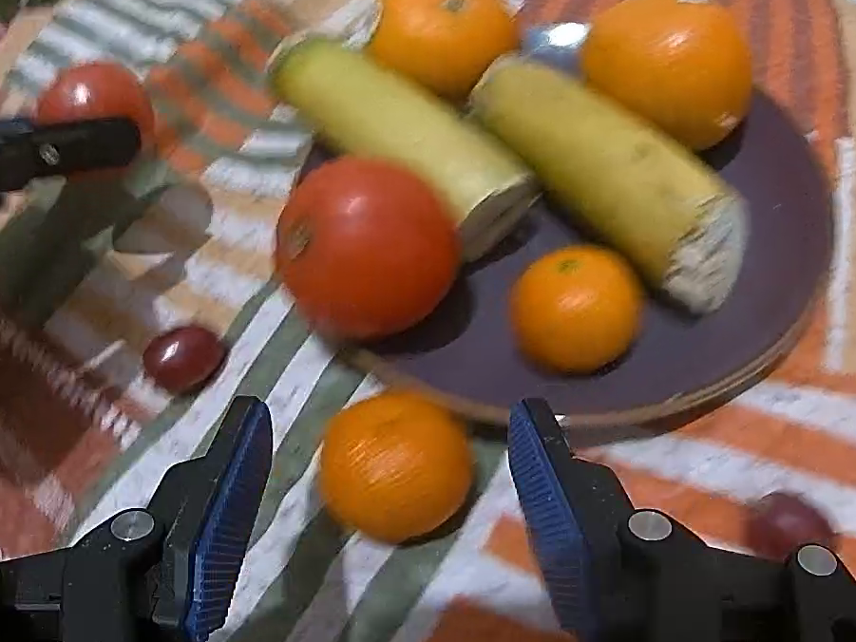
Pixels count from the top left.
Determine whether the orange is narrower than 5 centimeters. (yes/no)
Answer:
Yes
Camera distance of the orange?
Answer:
12.5 centimeters
